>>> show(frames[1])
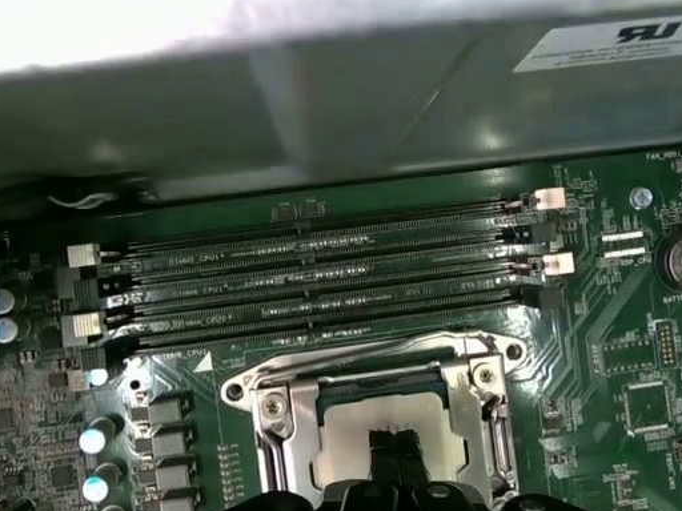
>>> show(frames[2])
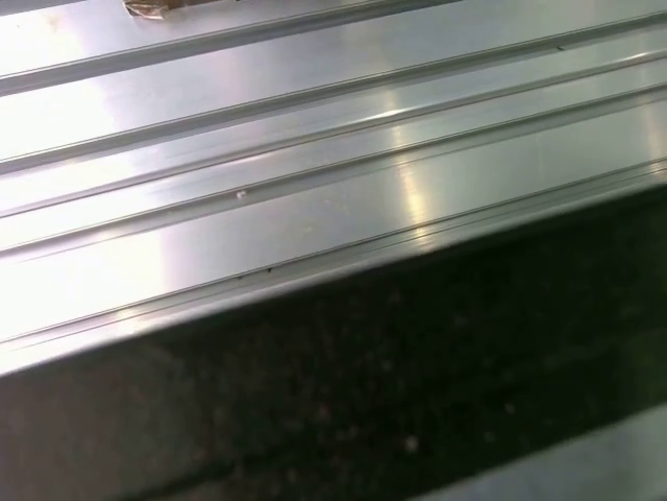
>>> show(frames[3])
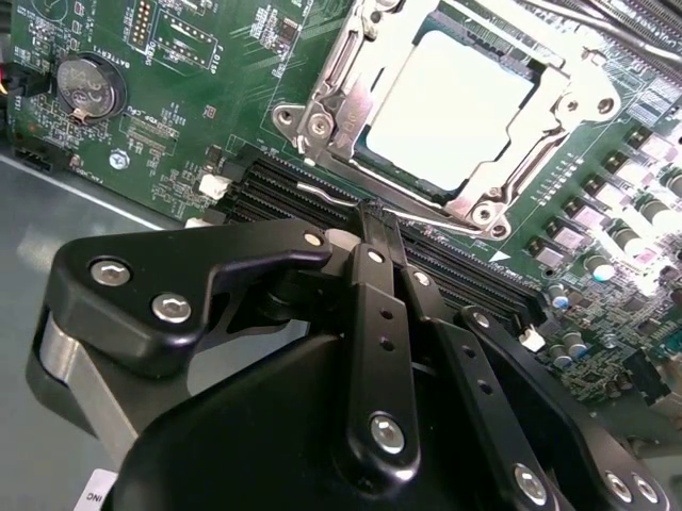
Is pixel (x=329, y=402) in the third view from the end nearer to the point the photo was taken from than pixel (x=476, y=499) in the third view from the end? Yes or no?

no

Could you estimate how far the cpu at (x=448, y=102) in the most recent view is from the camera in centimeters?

13.7 cm

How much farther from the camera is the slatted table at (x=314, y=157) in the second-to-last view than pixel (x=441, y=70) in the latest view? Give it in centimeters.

7.8 cm

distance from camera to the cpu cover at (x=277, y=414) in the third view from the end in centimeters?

17.0 cm

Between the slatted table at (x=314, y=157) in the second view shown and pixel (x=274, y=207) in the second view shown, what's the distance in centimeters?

3.2 cm

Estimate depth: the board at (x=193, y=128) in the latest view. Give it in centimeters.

15.7 cm

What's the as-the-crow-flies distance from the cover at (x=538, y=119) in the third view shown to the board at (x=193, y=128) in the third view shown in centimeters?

12.2 cm

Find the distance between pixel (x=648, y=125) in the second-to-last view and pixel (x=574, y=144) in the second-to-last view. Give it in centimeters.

4.5 cm

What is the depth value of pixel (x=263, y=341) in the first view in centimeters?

17.5 cm

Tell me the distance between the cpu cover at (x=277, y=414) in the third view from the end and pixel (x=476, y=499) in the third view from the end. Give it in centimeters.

7.8 cm

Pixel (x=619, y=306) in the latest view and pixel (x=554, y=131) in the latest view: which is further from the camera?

pixel (x=619, y=306) in the latest view

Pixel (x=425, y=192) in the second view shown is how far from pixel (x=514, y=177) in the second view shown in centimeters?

4.9 cm

